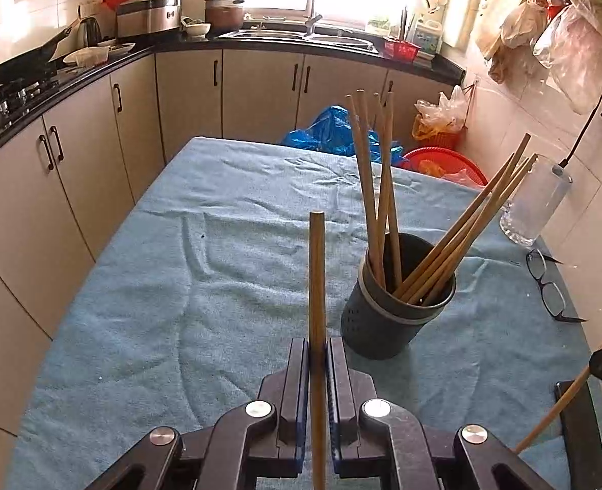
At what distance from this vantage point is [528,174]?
41.2 centimetres

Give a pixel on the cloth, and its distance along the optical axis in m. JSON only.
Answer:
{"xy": [198, 293], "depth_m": 0.319}

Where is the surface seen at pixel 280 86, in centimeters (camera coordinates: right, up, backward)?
(-9.9, 71.8, -129.4)

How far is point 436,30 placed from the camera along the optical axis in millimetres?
1284

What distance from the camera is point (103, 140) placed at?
1020mm

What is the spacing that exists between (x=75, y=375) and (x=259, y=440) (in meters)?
0.27

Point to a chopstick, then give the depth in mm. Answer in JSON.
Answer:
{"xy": [316, 283], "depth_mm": 111}

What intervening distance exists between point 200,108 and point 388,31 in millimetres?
1143

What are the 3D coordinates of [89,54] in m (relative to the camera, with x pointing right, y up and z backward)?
(-0.909, 0.824, -0.925)

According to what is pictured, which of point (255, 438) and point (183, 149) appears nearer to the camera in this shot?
point (255, 438)

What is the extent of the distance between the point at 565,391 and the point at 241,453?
16.21 inches

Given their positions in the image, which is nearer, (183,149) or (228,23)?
(183,149)

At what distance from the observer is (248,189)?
1.504ft

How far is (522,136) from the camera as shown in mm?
720

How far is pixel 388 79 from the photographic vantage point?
1.21 m

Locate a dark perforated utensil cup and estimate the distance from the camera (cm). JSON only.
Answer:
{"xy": [392, 319], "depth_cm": 23.3}

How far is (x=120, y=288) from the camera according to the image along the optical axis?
307 millimetres

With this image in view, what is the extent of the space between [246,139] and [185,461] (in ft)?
5.16

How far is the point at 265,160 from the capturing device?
52.3cm

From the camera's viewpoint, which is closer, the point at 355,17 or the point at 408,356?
the point at 408,356
